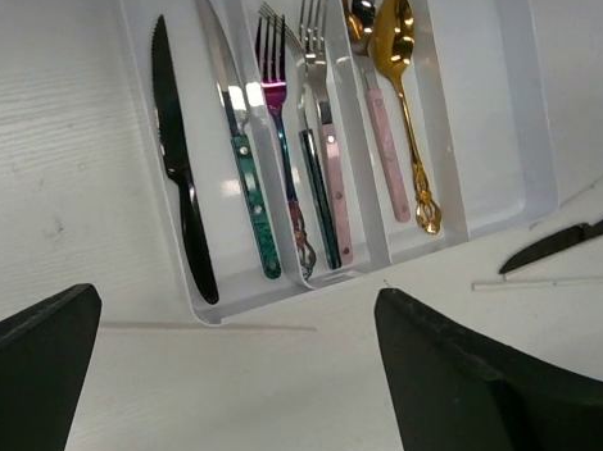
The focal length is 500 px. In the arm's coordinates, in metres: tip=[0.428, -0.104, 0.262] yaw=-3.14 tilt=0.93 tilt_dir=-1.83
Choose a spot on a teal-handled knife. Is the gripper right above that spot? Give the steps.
Teal-handled knife: at (232, 100)
Going straight down, the gripper lands at: (141, 261)
Error right in the picture ≈ 0.065 m
Error up in the picture ≈ 0.123 m
Picture right, in the arm's axes = (cos(yaw), sin(yaw)) = (cos(-3.14), sin(-3.14)) = (-1.000, -0.002)
Picture up, in the arm's axes = (-sin(yaw), cos(yaw)) = (0.002, -1.000)
Move = error right · picture right + error up · picture up = 0.065 · (-1.000, -0.002) + 0.123 · (0.002, -1.000) = (-0.065, -0.123) m
Goal = tip + move = (0.428, -0.104) + (-0.065, -0.123) = (0.363, -0.227) m
Distance to move = √((-0.065)² + (-0.123)²) = 0.139 m
Lined up (within 0.02 m)? 0.139 ≥ 0.02, so no
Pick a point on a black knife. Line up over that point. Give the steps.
Black knife: at (167, 103)
Going straight down, the gripper lands at: (141, 261)
Error right in the picture ≈ 0.015 m
Error up in the picture ≈ 0.117 m
Picture right, in the arm's axes = (cos(yaw), sin(yaw)) = (cos(-3.14), sin(-3.14)) = (-1.000, -0.002)
Picture up, in the arm's axes = (-sin(yaw), cos(yaw)) = (0.002, -1.000)
Move = error right · picture right + error up · picture up = 0.015 · (-1.000, -0.002) + 0.117 · (0.002, -1.000) = (-0.015, -0.117) m
Goal = tip + move = (0.428, -0.104) + (-0.015, -0.117) = (0.413, -0.221) m
Distance to move = √((-0.015)² + (-0.117)²) = 0.118 m
Already lined up (within 0.02 m)? 0.118 ≥ 0.02, so no
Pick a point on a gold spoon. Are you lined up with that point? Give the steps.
Gold spoon: at (393, 46)
Going straight down, the gripper lands at: (141, 261)
Error right in the picture ≈ 0.192 m
Error up in the picture ≈ 0.174 m
Picture right, in the arm's axes = (cos(yaw), sin(yaw)) = (cos(-3.14), sin(-3.14)) = (-1.000, -0.002)
Picture up, in the arm's axes = (-sin(yaw), cos(yaw)) = (0.002, -1.000)
Move = error right · picture right + error up · picture up = 0.192 · (-1.000, -0.002) + 0.174 · (0.002, -1.000) = (-0.192, -0.174) m
Goal = tip + move = (0.428, -0.104) + (-0.192, -0.174) = (0.236, -0.278) m
Distance to move = √((-0.192)² + (-0.174)²) = 0.259 m
Lined up (within 0.02 m)? 0.259 ≥ 0.02, so no
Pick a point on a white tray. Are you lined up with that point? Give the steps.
White tray: at (472, 78)
Going straight down, the gripper lands at: (141, 261)
Error right in the picture ≈ 0.291 m
Error up in the picture ≈ 0.166 m
Picture right, in the arm's axes = (cos(yaw), sin(yaw)) = (cos(-3.14), sin(-3.14)) = (-1.000, -0.002)
Picture up, in the arm's axes = (-sin(yaw), cos(yaw)) = (0.002, -1.000)
Move = error right · picture right + error up · picture up = 0.291 · (-1.000, -0.002) + 0.166 · (0.002, -1.000) = (-0.291, -0.167) m
Goal = tip + move = (0.428, -0.104) + (-0.291, -0.167) = (0.137, -0.271) m
Distance to move = √((-0.291)² + (-0.167)²) = 0.336 m
Lined up (within 0.02 m)? 0.336 ≥ 0.02, so no
